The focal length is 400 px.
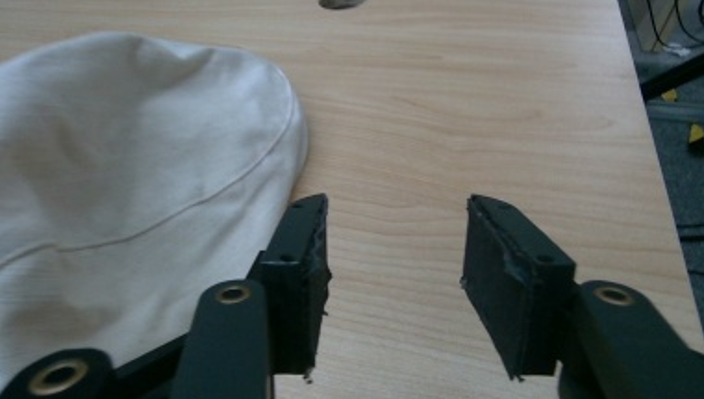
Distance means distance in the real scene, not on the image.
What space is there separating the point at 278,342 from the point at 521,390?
0.122 meters

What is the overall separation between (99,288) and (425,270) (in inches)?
6.43

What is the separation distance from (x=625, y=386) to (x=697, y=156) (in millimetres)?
1345

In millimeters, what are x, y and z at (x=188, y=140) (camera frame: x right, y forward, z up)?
(-107, 266, 39)

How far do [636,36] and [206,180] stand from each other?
5.129 ft

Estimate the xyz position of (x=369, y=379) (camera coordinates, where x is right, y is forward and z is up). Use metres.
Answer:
(0.007, 0.164, -0.074)

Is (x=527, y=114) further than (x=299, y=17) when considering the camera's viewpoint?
No

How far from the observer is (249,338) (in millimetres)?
58

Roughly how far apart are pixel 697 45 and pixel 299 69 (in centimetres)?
151.1

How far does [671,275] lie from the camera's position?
178mm

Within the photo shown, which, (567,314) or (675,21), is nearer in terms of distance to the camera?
(567,314)

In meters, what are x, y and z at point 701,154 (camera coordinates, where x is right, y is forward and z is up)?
(0.941, 1.051, 0.120)

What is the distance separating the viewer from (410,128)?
0.867ft

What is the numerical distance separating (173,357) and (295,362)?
22 millimetres

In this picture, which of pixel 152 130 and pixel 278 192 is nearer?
pixel 278 192

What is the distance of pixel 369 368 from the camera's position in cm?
16.7

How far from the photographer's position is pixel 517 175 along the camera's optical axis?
8.97 inches

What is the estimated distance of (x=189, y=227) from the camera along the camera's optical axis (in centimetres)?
22.7

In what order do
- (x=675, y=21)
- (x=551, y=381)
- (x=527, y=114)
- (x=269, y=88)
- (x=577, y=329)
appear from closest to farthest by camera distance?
(x=577, y=329), (x=551, y=381), (x=527, y=114), (x=269, y=88), (x=675, y=21)

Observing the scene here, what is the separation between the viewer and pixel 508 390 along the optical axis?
0.508 feet

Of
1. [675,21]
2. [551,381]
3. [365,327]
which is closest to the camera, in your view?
[551,381]

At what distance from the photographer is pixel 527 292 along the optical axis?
7.0cm

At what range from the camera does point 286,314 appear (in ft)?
0.243
